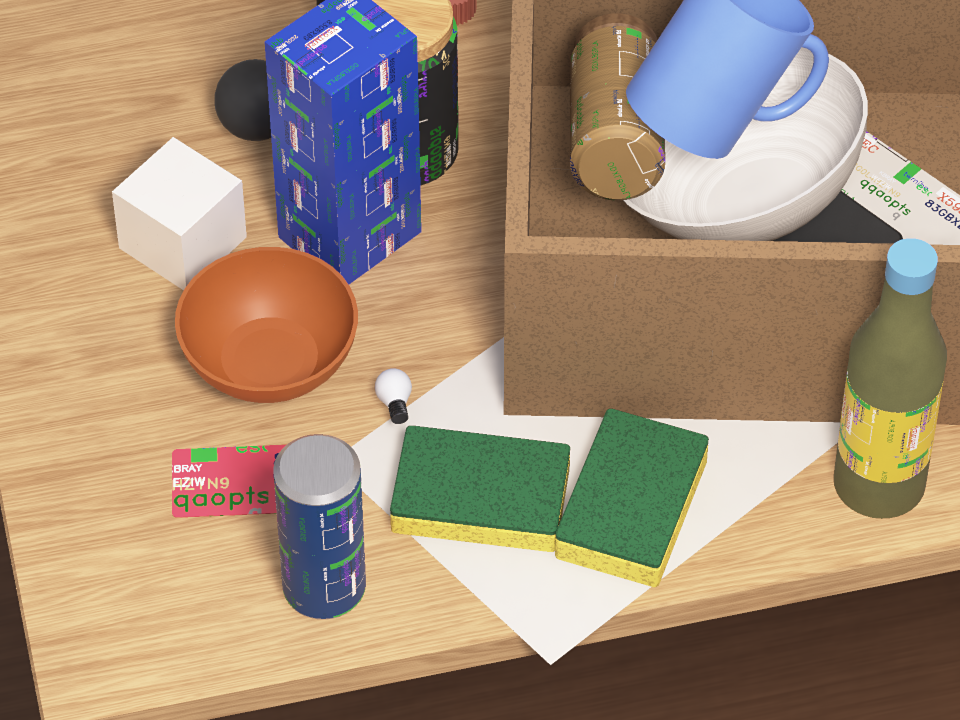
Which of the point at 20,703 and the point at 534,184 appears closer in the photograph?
the point at 534,184

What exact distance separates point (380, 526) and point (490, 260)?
231 mm

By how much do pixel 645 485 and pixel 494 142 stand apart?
32.8 cm

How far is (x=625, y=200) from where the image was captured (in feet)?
7.92

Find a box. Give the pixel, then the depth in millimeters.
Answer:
(345, 134), 2363 millimeters

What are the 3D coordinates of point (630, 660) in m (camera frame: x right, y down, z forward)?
(0.127, 0.254, 3.108)

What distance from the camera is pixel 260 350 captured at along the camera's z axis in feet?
8.03

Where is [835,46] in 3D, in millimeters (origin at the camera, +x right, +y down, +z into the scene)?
(246, -217, 2547)

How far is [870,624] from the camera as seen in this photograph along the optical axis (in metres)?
3.13

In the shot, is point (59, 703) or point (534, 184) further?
point (534, 184)

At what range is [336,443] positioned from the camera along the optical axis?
2239mm

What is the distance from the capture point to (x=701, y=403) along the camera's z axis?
2.40 metres

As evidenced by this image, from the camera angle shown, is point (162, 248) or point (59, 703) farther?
point (162, 248)

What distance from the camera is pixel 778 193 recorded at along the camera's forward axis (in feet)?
8.06

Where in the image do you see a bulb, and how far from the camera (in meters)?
[394,393], 2.404 meters

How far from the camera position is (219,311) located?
8.040 feet

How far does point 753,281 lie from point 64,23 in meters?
0.60

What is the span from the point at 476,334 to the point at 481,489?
0.484 feet

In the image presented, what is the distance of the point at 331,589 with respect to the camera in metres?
2.29
